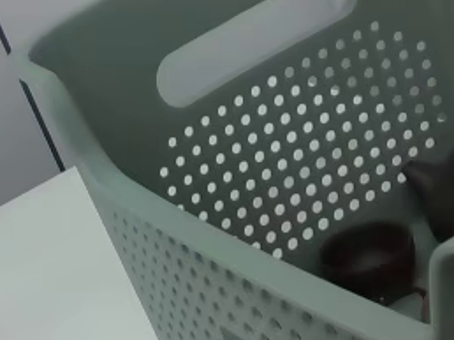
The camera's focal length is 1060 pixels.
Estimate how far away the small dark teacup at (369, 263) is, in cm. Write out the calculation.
Real size ≈ 4.7 cm
Edges: (319, 263), (414, 263)
Size in pixels = 414 - 319 = 95 px
Depth = focal length × real size / size in pixels = 1060 × 4.7 / 95 = 52.4 cm
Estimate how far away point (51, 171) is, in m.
1.009
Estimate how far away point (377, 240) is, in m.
0.531
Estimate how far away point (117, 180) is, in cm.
37.4
